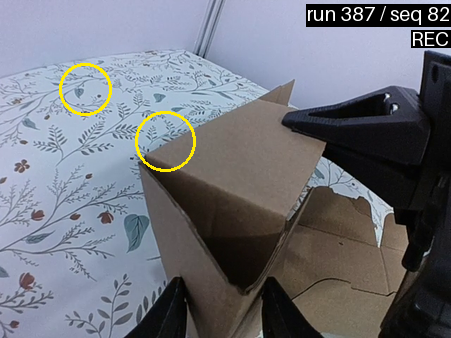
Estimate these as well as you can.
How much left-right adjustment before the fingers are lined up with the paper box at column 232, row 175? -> 3 millimeters to the right
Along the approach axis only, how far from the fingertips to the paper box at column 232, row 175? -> 11 millimeters
